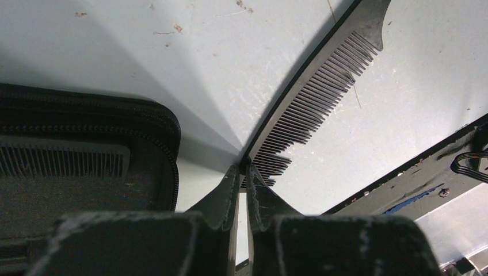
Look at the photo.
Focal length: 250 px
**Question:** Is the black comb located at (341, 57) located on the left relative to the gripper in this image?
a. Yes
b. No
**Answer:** b

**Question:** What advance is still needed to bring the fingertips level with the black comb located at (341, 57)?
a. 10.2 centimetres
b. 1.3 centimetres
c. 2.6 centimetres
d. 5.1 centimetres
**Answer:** c

